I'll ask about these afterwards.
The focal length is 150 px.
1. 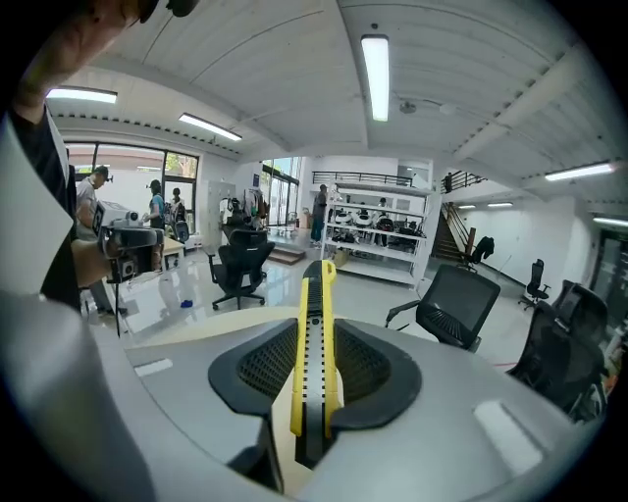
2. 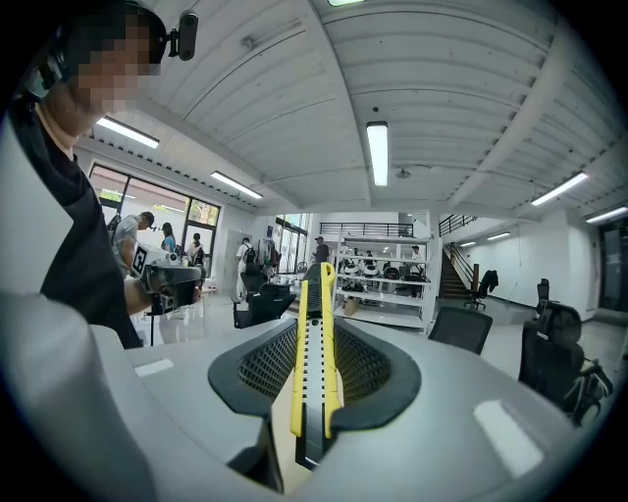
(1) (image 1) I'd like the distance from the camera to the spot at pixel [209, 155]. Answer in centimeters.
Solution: 313 centimeters
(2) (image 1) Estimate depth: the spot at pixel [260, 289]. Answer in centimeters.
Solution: 224 centimeters
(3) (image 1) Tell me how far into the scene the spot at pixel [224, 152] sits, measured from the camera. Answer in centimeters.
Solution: 342 centimeters
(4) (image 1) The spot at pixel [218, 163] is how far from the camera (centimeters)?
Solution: 344 centimeters
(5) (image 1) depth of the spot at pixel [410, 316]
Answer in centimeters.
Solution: 186 centimeters
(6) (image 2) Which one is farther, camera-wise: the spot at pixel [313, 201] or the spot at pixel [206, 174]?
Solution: the spot at pixel [313, 201]
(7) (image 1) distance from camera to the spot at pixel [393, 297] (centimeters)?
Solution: 233 centimeters
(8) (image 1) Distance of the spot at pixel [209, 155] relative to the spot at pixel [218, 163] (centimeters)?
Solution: 35 centimeters
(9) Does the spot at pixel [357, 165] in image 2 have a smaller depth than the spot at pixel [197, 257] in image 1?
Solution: yes
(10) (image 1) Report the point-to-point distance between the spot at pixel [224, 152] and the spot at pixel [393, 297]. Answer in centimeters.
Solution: 552 centimeters
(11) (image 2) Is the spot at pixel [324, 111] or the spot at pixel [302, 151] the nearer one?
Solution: the spot at pixel [324, 111]
